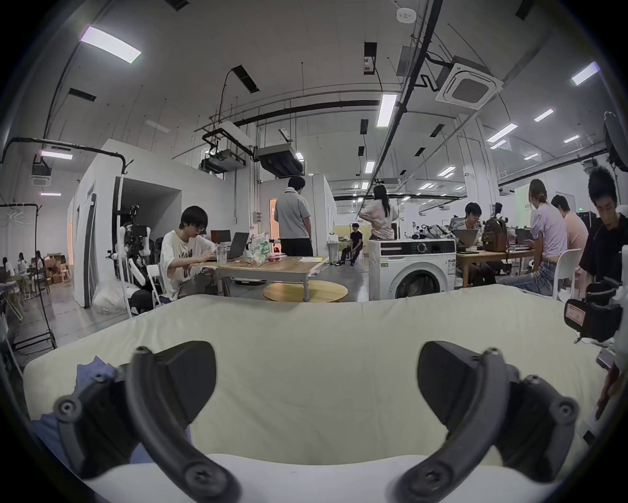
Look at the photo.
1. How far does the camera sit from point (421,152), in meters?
~7.017 m
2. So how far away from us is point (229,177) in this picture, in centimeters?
~565.3 cm
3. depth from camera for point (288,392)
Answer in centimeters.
~30.6 cm
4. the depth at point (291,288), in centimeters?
~171.6 cm
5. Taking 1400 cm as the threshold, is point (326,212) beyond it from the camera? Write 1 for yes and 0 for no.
0
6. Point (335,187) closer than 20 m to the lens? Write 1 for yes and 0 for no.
1
